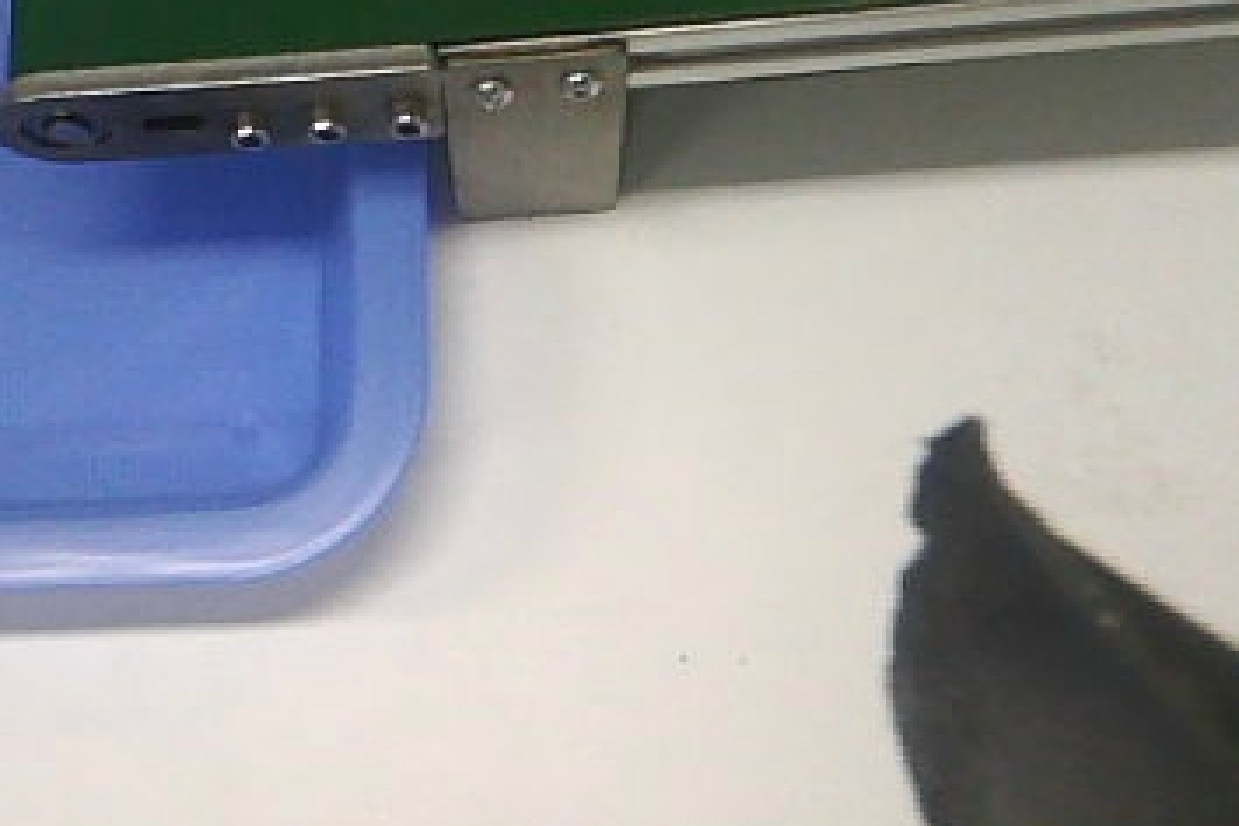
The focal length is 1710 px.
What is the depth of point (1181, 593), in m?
0.32
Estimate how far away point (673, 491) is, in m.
0.34
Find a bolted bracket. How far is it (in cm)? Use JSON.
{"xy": [537, 106], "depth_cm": 31.4}
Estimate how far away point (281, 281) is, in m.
0.36
